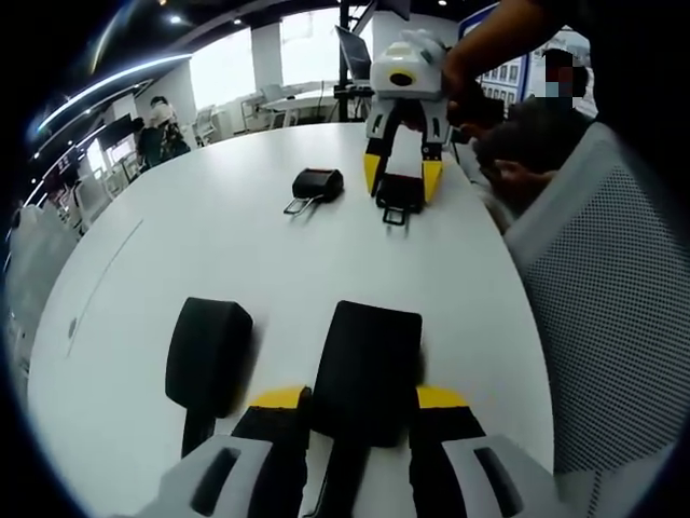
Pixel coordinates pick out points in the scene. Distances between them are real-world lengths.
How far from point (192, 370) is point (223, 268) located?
0.362 ft

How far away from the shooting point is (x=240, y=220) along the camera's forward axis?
0.236m

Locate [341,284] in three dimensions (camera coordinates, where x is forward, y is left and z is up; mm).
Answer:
(175, 11, -7)

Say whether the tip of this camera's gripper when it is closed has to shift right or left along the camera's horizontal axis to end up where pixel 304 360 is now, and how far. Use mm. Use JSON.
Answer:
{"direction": "left", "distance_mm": 36}

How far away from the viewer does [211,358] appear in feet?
0.355

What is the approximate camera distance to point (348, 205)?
24.4cm

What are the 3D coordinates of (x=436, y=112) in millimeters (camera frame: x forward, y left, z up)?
(201, -91, 186)

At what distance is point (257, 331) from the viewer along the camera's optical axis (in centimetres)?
15.0

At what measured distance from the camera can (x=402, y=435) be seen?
0.345 feet

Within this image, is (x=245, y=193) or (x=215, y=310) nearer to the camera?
(x=215, y=310)

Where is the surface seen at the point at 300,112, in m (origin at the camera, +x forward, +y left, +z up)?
(1.756, 0.539, 1.572)

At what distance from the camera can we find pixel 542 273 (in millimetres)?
172

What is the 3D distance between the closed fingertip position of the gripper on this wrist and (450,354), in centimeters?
6.2

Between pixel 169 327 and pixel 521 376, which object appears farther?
pixel 169 327

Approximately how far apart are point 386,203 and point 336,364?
0.176 m

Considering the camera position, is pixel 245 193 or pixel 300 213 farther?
pixel 245 193

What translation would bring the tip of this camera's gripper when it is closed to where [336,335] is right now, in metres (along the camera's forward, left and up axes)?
(0.003, 0.014, 0.027)

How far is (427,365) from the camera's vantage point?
13.3 centimetres

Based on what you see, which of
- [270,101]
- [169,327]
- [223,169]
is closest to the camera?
[169,327]

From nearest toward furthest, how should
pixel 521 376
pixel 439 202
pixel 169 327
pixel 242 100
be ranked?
pixel 521 376, pixel 169 327, pixel 439 202, pixel 242 100

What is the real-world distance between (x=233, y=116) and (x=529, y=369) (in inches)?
211.29

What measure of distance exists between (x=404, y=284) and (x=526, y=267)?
0.145 meters

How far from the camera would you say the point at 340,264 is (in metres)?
0.188

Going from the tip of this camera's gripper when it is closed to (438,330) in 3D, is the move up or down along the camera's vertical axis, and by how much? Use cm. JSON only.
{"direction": "up", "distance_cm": 2.1}

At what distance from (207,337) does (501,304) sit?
0.700 ft

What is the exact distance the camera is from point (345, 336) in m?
0.118

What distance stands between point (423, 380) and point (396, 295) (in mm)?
66
